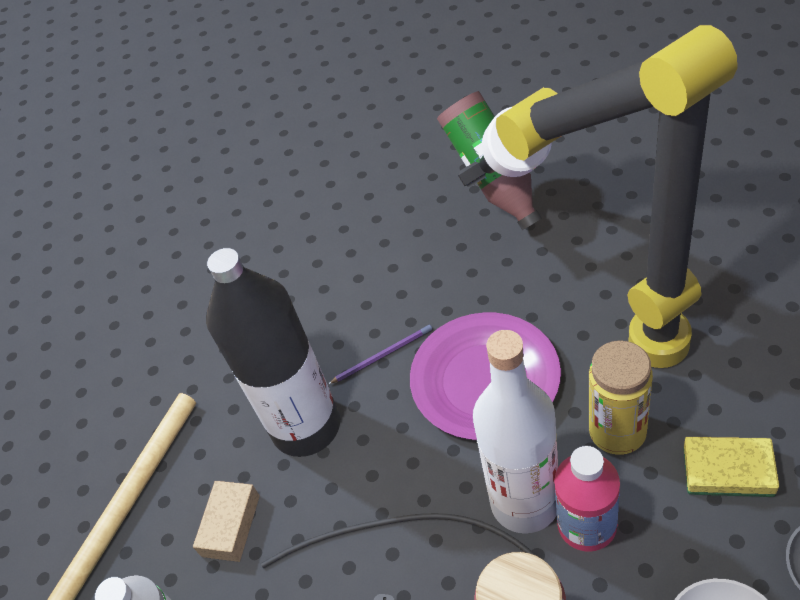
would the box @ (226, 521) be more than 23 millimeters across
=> Yes
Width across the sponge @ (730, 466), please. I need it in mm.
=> 60
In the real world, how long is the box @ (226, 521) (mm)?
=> 84
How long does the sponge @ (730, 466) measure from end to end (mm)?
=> 90
